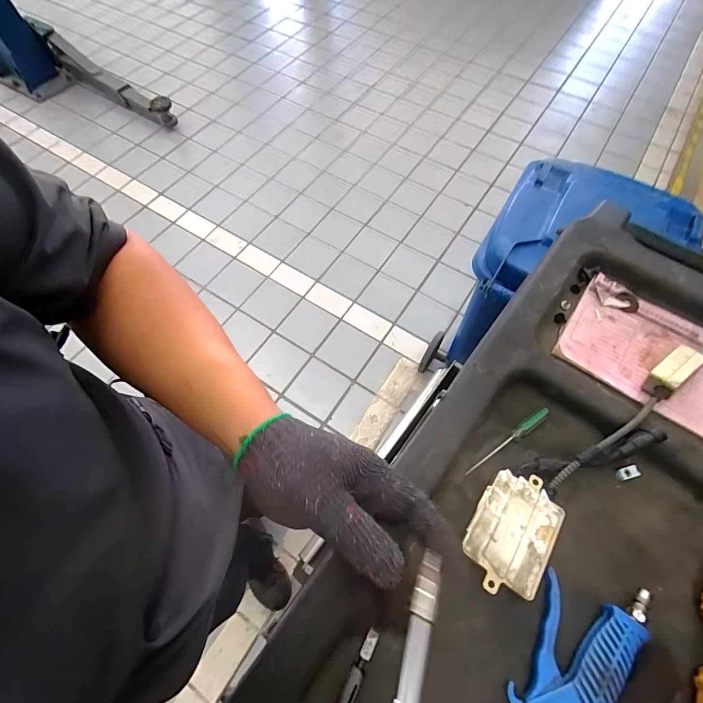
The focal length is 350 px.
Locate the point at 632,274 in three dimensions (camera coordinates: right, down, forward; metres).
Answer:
(0.382, -0.105, 0.472)

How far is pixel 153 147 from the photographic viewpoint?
6.778 ft

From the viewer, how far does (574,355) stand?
431mm

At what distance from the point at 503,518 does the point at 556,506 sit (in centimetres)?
5.7

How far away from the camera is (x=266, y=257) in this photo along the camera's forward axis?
66.70 inches

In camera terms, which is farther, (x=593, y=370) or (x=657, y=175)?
(x=657, y=175)

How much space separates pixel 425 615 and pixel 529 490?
206 mm

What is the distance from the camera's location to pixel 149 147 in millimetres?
2072

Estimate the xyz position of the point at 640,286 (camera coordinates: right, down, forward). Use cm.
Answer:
(39.1, -8.8, 46.9)

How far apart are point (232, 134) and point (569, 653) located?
2.60 meters

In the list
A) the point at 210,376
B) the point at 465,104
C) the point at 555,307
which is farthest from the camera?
the point at 465,104

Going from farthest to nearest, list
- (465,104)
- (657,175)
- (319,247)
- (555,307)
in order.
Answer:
(465,104), (657,175), (319,247), (555,307)

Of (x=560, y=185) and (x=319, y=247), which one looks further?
(x=319, y=247)

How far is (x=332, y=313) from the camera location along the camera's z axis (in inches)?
62.50

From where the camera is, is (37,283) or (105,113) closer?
(37,283)

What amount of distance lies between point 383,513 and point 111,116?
110.54 inches

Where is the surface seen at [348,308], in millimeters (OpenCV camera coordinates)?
(-9, -191, 1580)

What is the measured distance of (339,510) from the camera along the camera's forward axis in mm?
224

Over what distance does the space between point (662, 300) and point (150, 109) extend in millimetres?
2600

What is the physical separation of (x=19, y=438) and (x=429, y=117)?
261.6 cm

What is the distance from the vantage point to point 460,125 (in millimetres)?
2125

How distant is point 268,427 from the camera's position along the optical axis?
0.26 m

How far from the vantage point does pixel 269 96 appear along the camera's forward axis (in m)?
2.25
